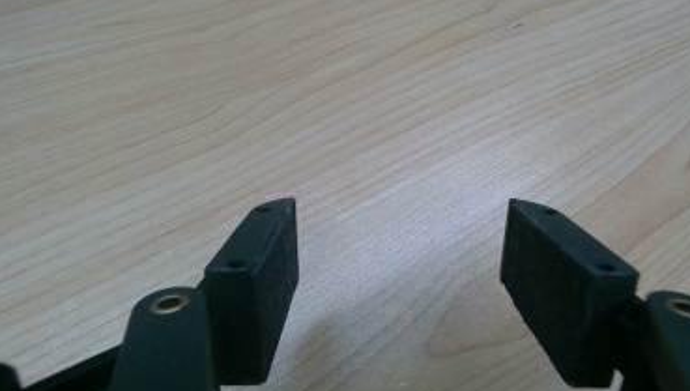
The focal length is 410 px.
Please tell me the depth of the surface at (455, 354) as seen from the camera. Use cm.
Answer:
11.5
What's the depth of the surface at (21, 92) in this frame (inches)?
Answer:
7.5
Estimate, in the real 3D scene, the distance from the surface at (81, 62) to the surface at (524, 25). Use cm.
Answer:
22.6
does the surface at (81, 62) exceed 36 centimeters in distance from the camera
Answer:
No.
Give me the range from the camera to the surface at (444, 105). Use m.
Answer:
0.178
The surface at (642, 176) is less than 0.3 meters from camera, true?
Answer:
Yes.
